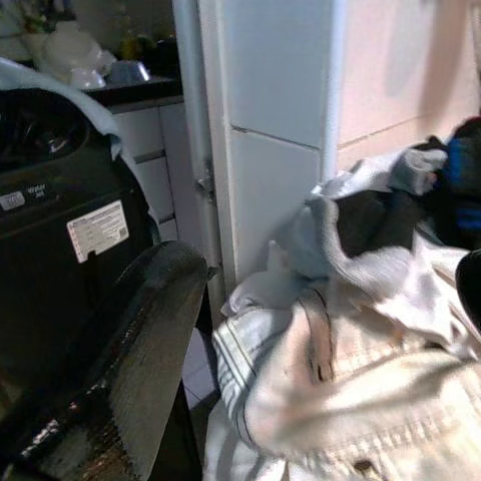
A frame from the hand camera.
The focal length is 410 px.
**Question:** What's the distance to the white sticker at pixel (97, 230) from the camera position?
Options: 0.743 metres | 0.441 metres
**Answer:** 0.441 metres

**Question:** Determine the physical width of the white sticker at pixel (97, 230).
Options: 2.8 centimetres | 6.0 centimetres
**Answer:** 6.0 centimetres

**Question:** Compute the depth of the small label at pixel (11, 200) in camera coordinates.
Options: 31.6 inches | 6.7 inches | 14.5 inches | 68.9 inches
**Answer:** 14.5 inches

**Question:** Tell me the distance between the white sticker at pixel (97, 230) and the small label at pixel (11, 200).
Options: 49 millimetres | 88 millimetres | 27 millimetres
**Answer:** 88 millimetres

